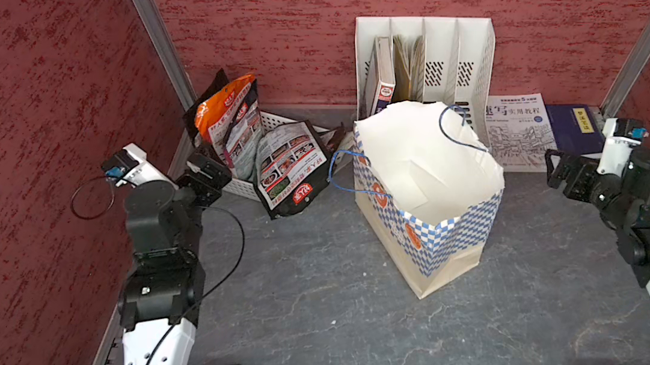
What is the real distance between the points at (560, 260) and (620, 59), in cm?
56.9
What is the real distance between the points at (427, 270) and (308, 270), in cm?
28.3
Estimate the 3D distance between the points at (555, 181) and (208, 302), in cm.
70.8
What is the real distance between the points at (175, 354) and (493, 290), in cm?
63.3
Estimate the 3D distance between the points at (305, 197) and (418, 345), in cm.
36.3
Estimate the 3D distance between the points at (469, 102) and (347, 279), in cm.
61.3
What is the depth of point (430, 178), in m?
1.01
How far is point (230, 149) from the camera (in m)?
0.95
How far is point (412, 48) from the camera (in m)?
1.02
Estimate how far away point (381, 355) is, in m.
0.82
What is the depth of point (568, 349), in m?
0.84
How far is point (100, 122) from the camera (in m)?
0.86
